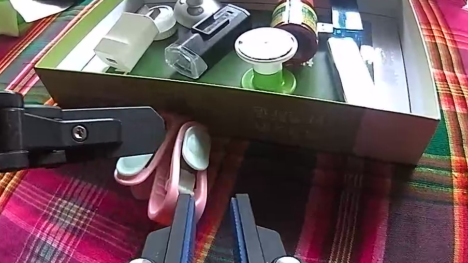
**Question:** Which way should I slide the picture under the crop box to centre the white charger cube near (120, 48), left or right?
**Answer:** right

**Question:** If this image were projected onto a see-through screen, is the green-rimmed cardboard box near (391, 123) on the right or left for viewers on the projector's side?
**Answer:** right

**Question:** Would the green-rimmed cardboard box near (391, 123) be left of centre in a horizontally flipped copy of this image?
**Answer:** yes

